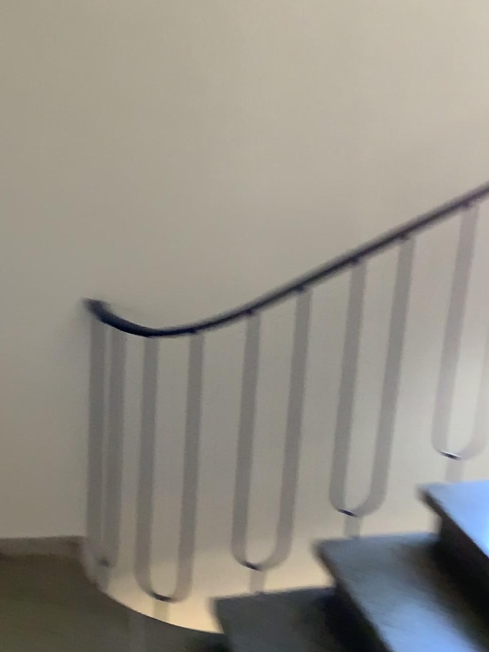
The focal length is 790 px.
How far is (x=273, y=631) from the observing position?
2.24 meters

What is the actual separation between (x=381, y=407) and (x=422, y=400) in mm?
255

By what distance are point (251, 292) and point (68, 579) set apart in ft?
3.57

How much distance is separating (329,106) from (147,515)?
149 cm

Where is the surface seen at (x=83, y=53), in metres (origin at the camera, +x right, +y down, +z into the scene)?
(-0.47, -0.79, 2.24)

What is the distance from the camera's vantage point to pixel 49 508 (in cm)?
269

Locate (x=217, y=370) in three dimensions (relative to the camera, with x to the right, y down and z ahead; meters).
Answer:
(-0.09, 0.15, 2.63)

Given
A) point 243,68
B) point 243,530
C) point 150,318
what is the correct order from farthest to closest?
point 243,530 → point 150,318 → point 243,68

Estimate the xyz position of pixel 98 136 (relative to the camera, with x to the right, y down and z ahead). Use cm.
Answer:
(-44, -57, 232)

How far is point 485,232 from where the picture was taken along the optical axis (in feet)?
8.67

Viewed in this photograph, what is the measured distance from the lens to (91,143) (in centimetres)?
233

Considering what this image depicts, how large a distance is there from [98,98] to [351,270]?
3.18 feet

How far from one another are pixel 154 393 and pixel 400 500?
976mm

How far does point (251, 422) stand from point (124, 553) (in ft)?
2.09

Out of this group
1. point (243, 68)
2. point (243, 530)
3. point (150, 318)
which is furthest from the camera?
point (243, 530)

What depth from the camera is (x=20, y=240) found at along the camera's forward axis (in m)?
2.38

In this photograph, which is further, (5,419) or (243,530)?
(243,530)

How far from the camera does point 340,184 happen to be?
2503 millimetres

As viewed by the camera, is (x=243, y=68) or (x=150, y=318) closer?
(x=243, y=68)

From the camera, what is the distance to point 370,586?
2.23 metres

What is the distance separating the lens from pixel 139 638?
236cm

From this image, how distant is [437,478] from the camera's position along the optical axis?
9.54 feet
